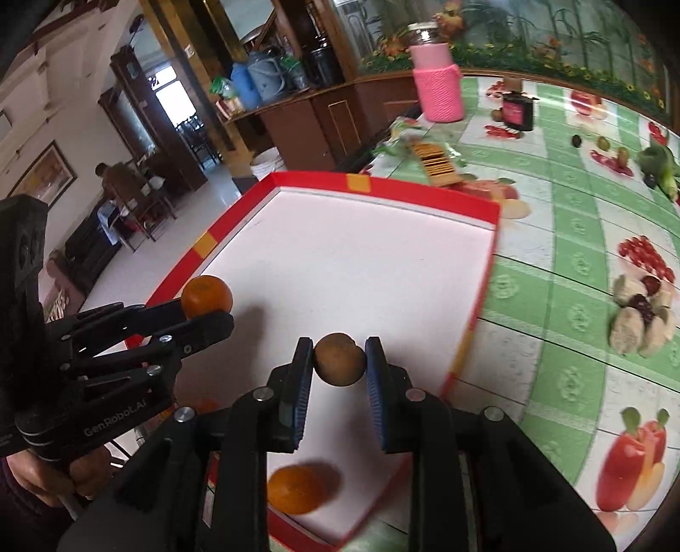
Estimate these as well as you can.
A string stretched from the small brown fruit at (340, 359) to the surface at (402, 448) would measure 5 cm.
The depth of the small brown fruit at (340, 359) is 11 cm.
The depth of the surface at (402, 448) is 6 cm.
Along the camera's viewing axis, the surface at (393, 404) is 8 cm out.
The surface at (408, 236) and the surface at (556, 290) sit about 13 cm from each other.
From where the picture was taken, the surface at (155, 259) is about 215 cm away.
